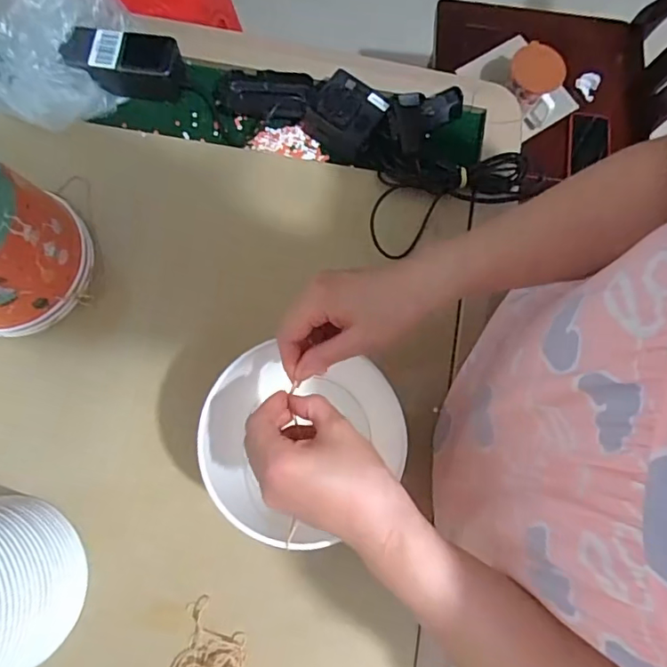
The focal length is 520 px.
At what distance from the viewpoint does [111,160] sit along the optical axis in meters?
0.614

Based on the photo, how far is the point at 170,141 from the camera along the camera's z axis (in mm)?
622

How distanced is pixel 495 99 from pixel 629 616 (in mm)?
585

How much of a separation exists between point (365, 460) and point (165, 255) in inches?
16.35

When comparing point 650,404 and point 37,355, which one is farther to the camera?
point 37,355

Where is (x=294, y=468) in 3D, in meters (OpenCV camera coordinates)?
(-0.023, 0.081, 0.315)

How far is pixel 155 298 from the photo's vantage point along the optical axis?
623mm

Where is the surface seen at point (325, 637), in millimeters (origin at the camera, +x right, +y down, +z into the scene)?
(-7, 294, 506)

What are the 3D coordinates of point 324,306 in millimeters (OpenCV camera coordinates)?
(-6, -19, 356)

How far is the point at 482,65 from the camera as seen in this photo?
1.025 meters

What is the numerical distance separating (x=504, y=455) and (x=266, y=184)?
423mm

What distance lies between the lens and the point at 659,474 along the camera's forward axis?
238 mm

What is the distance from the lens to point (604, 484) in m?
0.268

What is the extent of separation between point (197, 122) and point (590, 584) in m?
0.614

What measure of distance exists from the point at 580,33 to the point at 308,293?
104.6 cm

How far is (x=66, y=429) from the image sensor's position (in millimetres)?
556

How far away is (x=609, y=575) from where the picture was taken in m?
0.250

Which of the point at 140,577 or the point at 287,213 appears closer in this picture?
the point at 140,577

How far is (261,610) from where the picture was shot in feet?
1.663

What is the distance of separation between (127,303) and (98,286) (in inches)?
1.50

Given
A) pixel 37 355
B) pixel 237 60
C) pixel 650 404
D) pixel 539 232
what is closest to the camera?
pixel 650 404

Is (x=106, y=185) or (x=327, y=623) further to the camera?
(x=106, y=185)

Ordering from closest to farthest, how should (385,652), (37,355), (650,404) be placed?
1. (650,404)
2. (385,652)
3. (37,355)
